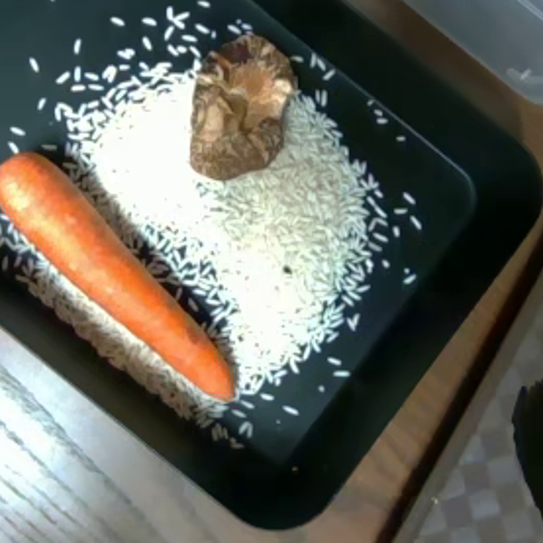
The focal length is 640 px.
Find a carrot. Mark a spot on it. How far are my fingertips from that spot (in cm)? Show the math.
Where the fingertips would meet: pixel (211, 416), depth ≈ 9.5 cm
Carrot: pixel (46, 206), depth ≈ 25.3 cm
Ahead = object depth − fingertip depth = 25.3 − 9.5 = 15.8 cm
Right of the fingertips ≈ -6.7 cm
Down from the fingertips ≈ -2.8 cm
Straight-line distance = √(ahead² + right² + down²) = √(15.8² + (-6.7)² + (-2.8)²) = 17.4 cm
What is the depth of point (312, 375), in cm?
28.3
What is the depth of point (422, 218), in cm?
29.1
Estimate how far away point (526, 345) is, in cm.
28.9
